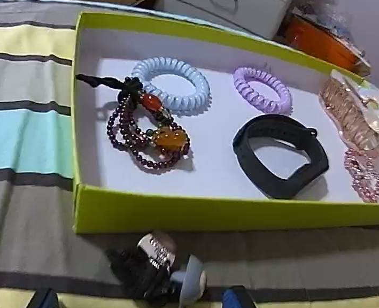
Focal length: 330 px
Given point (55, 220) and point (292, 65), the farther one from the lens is point (292, 65).
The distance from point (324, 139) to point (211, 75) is 103 mm.
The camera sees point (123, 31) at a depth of 220 mm.
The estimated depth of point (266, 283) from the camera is 151 mm.
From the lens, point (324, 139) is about 254 mm away.
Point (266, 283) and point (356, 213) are 73 mm apart.
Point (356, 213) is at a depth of 175 mm.
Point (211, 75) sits 249 mm from the camera.
